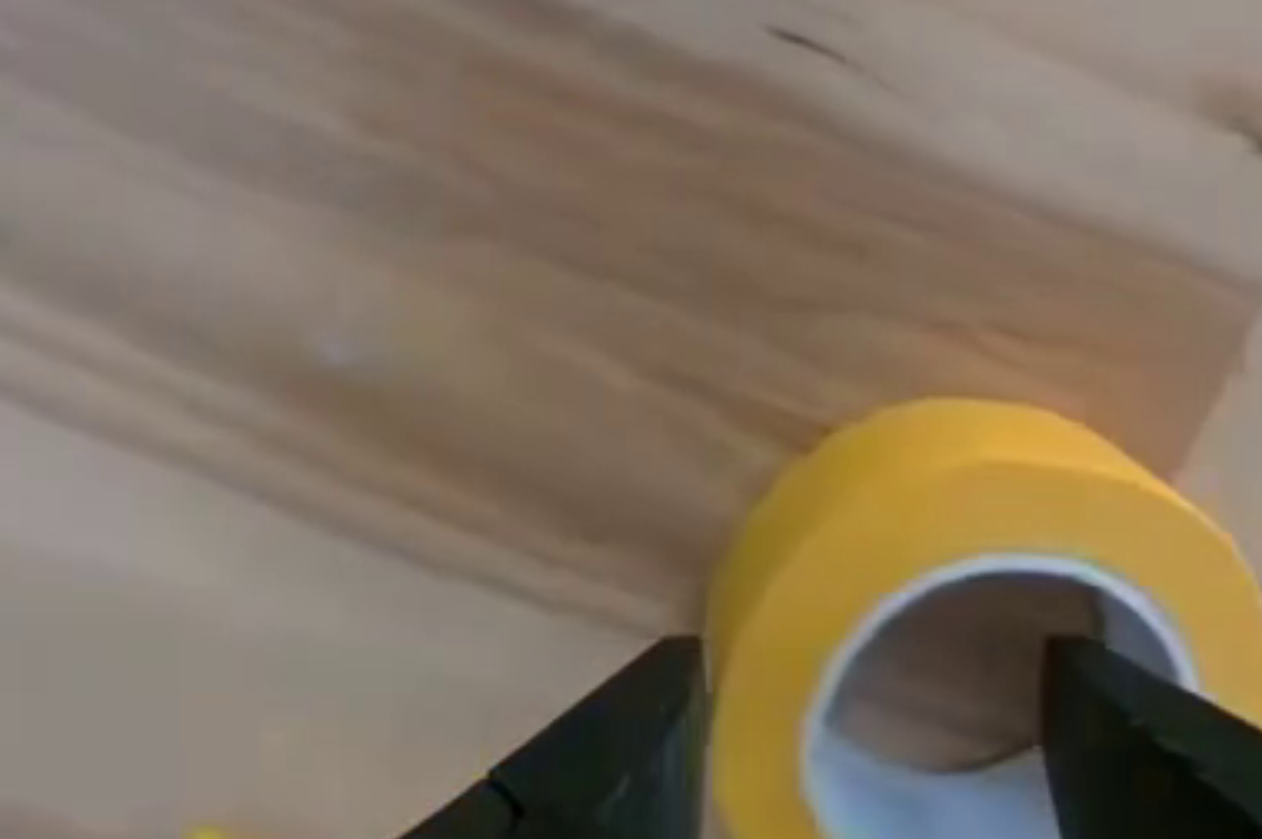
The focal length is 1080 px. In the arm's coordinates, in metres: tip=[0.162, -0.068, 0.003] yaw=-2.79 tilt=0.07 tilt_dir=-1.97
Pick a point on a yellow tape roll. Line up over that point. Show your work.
Yellow tape roll: pixel (993, 687)
Spot straight below the gripper: (866, 591)
Offset right in the image ~ 0.017 m
Offset up in the image ~ -0.015 m
Image right, in the arm's axes = (cos(yaw), sin(yaw)) = (cos(-2.79), sin(-2.79)) = (-0.939, -0.344)
Image up, in the arm's axes = (-sin(yaw), cos(yaw)) = (0.344, -0.939)
Move = offset right * image right + offset up * image up = 0.017 * (-0.939, -0.344) + (-0.015) * (0.344, -0.939) = (-0.021, 0.008) m
Goal = tip + move = (0.162, -0.068) + (-0.021, 0.008) = (0.141, -0.060) m
Distance to move = sqrt((-0.021)**2 + 0.008**2) = 0.022 m
Lined up to begin with (within 0.02 m)? 0.022 >= 0.02, so no
